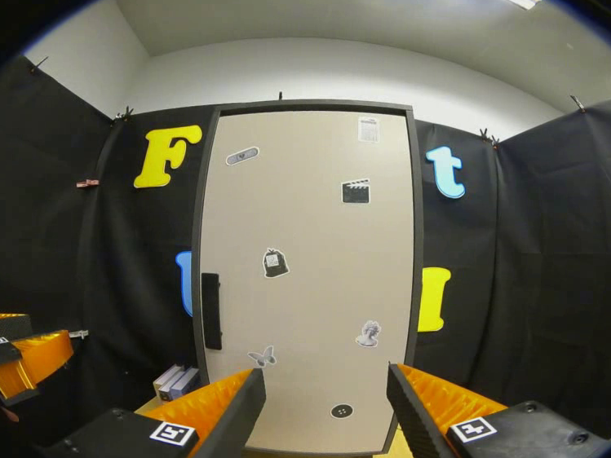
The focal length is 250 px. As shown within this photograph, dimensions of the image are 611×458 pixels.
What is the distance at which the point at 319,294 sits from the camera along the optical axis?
324 millimetres

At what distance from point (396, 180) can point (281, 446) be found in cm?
58.6

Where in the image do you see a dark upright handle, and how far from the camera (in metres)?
(211, 310), 0.340 metres

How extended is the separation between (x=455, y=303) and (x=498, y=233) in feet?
1.131

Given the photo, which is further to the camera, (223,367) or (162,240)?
(162,240)

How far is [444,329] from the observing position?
2.304 ft

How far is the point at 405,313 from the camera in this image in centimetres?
30.3

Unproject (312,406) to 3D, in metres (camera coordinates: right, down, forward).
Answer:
(0.006, 0.316, 0.294)

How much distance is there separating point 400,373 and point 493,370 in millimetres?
884

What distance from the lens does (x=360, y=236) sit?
329 millimetres

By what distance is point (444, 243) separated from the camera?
2.425 ft

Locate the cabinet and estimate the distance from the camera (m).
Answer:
[307, 279], 0.330 m

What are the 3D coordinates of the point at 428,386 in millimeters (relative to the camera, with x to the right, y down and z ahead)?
(64, 90, 89)

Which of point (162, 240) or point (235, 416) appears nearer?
point (235, 416)

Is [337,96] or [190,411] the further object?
[337,96]

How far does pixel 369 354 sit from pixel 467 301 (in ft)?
2.091

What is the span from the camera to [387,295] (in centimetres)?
31.2

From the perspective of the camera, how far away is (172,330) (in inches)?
31.68

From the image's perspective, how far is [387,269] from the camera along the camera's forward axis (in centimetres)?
31.7
